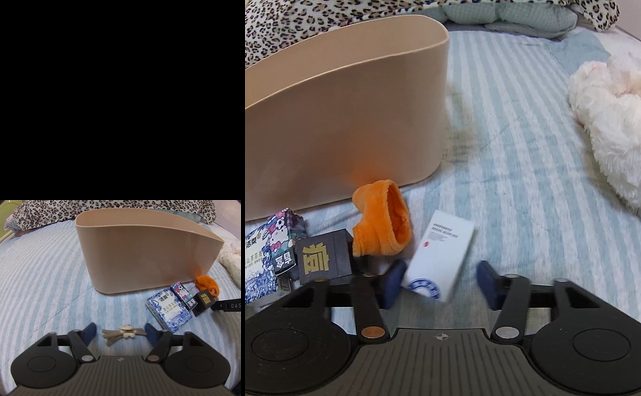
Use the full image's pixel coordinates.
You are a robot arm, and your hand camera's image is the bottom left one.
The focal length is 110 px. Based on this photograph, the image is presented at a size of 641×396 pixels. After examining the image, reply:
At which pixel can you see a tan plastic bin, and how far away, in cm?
(135, 260), 13.3 cm

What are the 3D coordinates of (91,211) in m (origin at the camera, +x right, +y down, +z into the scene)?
(-0.070, -0.207, 0.205)

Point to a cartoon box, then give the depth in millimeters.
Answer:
(183,294), 159 millimeters

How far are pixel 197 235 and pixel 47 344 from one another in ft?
0.70

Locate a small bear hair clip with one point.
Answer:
(125, 332)

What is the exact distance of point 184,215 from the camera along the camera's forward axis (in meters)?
0.48

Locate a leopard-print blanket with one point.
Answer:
[45, 213]

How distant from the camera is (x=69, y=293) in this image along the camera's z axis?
0.599 ft

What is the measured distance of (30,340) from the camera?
12.4 centimetres

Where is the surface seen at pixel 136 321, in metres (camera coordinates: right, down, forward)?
(0.022, 0.033, 0.158)

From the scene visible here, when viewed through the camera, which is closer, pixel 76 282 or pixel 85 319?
pixel 85 319

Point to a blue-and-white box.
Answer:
(168, 311)

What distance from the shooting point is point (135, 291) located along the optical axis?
193mm

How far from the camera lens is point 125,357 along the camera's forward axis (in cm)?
6.0

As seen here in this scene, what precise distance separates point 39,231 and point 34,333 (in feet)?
2.05

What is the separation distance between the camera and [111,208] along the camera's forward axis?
0.706 ft

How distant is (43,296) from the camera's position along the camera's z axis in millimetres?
174

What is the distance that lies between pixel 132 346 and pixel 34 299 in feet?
0.63

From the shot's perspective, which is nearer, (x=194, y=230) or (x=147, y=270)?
(x=147, y=270)

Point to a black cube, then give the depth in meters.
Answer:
(203, 302), 0.145 meters

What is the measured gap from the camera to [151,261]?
14.0cm

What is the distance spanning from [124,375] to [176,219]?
38.7 cm

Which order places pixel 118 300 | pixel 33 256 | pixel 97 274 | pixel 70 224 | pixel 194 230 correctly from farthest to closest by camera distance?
pixel 70 224 → pixel 33 256 → pixel 194 230 → pixel 118 300 → pixel 97 274
